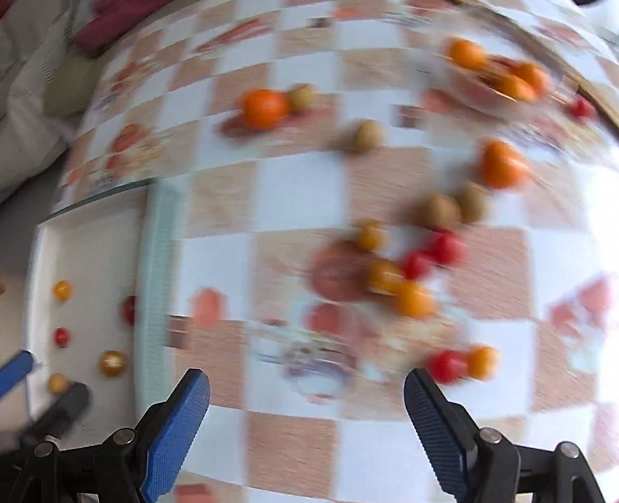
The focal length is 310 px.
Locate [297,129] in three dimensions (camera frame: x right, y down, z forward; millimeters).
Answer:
(-9, -101, 240)

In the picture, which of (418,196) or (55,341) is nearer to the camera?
(418,196)

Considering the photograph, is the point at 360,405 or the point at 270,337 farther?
the point at 270,337

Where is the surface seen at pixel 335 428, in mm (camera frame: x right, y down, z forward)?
(17, 111, 173)

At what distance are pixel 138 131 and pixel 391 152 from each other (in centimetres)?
27.4

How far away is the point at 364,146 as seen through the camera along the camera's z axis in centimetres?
20.5

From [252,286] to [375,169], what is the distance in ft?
0.397

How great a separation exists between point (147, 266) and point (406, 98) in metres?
0.239

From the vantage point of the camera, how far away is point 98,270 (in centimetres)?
25.1

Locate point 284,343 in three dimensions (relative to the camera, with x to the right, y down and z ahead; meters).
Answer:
(-0.016, 0.060, 0.195)

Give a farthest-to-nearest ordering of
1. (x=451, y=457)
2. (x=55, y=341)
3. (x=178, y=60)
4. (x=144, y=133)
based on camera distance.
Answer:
(x=178, y=60) > (x=144, y=133) > (x=55, y=341) > (x=451, y=457)

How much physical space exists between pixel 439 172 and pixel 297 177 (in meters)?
0.104

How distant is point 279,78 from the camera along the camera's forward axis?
263mm

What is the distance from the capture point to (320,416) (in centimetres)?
17.7

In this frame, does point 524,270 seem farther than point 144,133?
No

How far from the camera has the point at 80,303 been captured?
0.810ft

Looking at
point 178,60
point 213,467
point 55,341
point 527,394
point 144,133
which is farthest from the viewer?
point 178,60

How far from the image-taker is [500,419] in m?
0.148

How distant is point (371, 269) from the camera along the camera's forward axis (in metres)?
0.178

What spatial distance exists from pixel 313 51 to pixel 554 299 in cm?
30.0

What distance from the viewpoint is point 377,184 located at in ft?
0.691

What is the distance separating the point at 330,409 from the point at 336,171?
16.4cm

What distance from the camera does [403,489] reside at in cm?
14.9
